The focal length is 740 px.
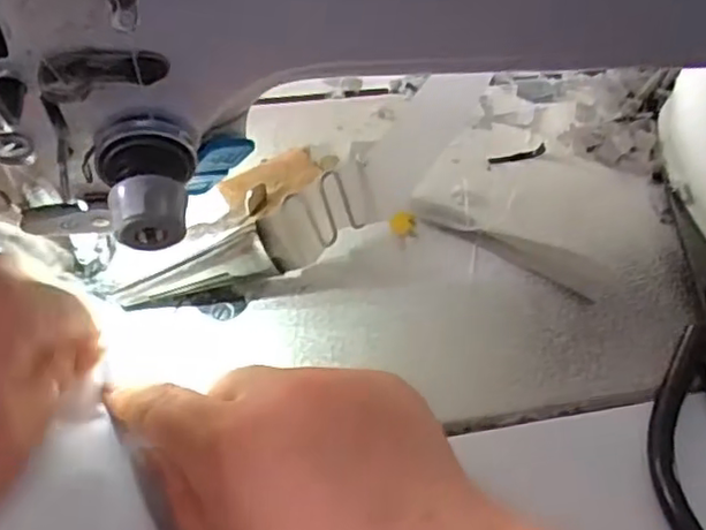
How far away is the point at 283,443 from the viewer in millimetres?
207

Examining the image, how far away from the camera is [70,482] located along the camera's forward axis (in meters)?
0.217

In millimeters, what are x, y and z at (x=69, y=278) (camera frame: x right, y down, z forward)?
(-114, 5, 298)

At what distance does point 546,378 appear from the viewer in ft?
0.978

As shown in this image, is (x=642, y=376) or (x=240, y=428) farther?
(x=642, y=376)

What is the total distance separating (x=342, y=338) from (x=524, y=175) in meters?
0.125

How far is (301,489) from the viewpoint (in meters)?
0.202

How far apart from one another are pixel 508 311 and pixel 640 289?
6.2 cm

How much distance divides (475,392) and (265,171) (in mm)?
135

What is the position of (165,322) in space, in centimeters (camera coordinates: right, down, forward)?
(-7.5, 2.3, 29.8)

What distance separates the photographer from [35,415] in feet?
0.709

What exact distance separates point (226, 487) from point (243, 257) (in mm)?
106

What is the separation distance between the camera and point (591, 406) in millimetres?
293

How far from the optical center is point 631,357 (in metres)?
0.306

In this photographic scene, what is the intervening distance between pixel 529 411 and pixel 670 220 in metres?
0.123

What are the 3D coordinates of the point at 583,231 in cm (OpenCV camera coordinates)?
(10.5, -1.6, 33.9)

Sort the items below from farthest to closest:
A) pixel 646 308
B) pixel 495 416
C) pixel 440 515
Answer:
pixel 646 308, pixel 495 416, pixel 440 515

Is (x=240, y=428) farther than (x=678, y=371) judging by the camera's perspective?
No

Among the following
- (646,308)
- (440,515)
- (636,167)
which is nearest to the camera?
(440,515)

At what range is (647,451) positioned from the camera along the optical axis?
0.919ft

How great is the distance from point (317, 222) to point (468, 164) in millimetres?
95

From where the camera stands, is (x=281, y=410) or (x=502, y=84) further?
(x=502, y=84)

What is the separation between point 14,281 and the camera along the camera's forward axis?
210 mm
